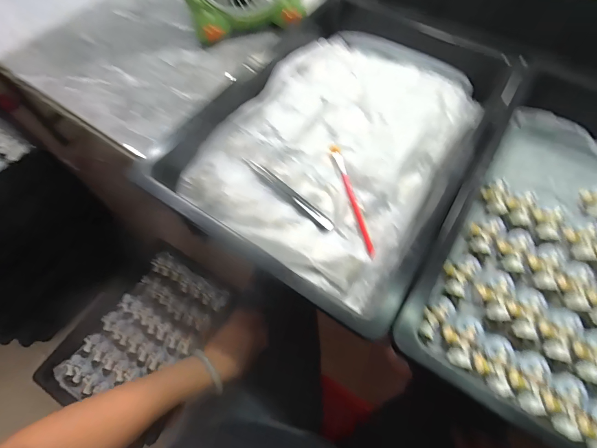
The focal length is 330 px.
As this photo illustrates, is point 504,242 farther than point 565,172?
No

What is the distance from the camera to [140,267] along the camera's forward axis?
0.959 m

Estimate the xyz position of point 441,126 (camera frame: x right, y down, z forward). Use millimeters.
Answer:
(196, -134, 449)

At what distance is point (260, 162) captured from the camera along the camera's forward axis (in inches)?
16.95

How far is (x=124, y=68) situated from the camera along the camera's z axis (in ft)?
1.794

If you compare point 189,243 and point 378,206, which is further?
point 189,243

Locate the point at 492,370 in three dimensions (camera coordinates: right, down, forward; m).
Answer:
(0.194, 0.147, 0.335)

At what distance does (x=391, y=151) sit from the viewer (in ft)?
1.352

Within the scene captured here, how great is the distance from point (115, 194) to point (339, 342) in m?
0.871

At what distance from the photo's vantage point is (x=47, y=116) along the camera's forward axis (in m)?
1.255

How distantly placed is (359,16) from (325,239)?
0.456 meters

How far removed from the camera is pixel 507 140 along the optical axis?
490mm

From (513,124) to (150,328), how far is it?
0.932m

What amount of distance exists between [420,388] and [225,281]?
1.910ft

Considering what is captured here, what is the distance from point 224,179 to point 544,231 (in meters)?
0.403

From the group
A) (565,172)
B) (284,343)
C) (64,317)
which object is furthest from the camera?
(64,317)

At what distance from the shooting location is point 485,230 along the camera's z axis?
1.330ft

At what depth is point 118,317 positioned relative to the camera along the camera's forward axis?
912mm

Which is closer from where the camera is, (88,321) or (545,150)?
(545,150)

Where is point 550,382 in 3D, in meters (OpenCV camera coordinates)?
(0.246, 0.155, 0.328)

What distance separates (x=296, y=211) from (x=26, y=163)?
0.681 metres

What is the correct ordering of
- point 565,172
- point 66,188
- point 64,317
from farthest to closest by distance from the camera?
point 64,317 > point 66,188 > point 565,172

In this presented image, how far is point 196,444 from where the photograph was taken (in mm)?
402
